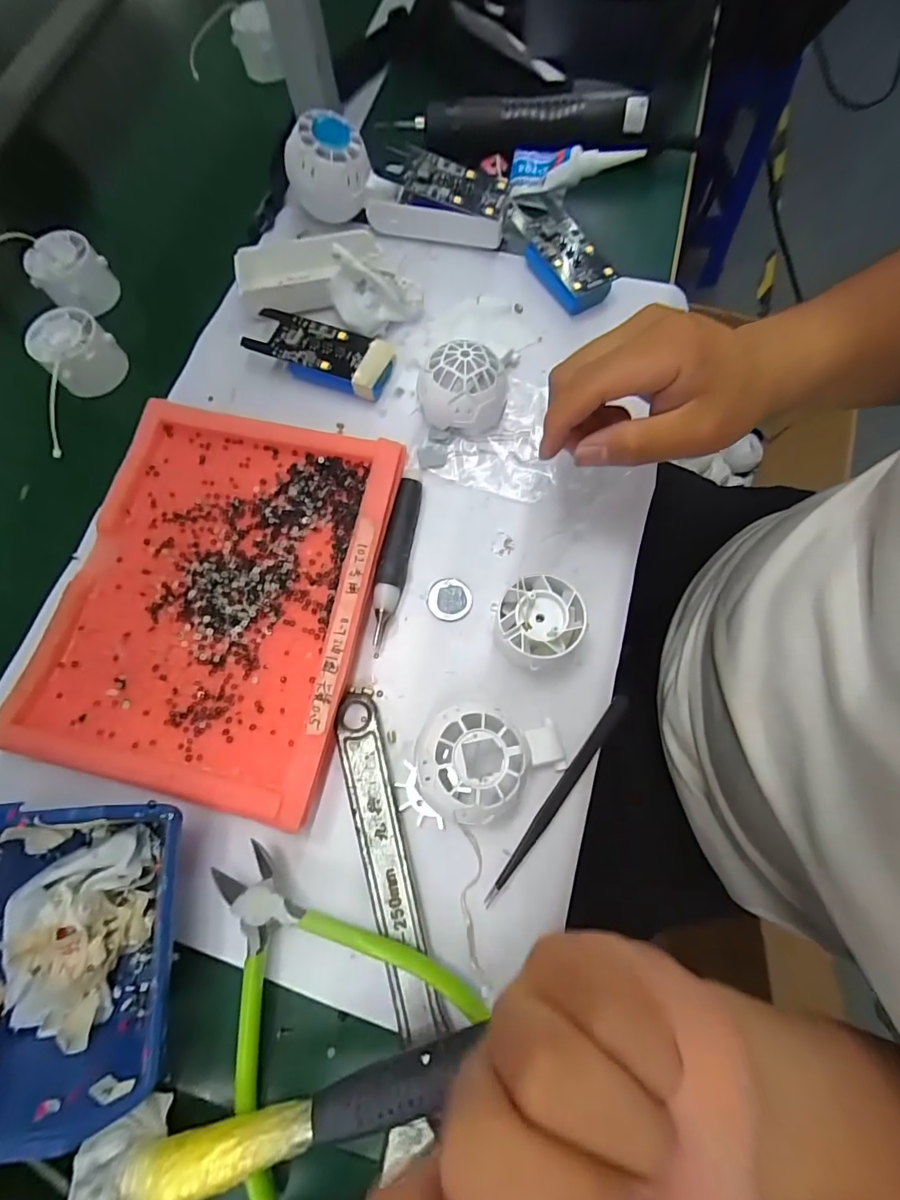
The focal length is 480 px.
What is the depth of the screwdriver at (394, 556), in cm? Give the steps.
Opposite edges: (410, 476), (374, 657)
Physical span across the view: about 11.7 cm
Span in the image = sqrt((410 - 374)^2 + (657 - 476)^2) = 185 px
Depth = focal length * physical span / span in the image = 480 * 11.7 / 185 = 30.4 cm
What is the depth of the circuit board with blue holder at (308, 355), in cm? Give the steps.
Opposite edges: (242, 337), (386, 384)
Physical span across the view: about 10.9 cm
Span in the image = sqrt((386 - 242)^2 + (384 - 337)^2) = 151 px
Depth = focal length * physical span / span in the image = 480 * 10.9 / 151 = 34.6 cm
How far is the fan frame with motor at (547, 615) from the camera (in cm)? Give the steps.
Opposite edges: (495, 620), (587, 620)
Physical span across the view: about 5.3 cm
Span in the image = 587 - 495 = 92 px
Depth = focal length * physical span / span in the image = 480 * 5.3 / 92 = 27.7 cm
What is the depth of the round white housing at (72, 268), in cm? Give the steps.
Opposite edges: (34, 241), (114, 307)
Physical span across the view: about 8.1 cm
Span in the image = sqrt((114 - 34)^2 + (307 - 241)^2) = 104 px
Depth = focal length * physical span / span in the image = 480 * 8.1 / 104 = 37.4 cm
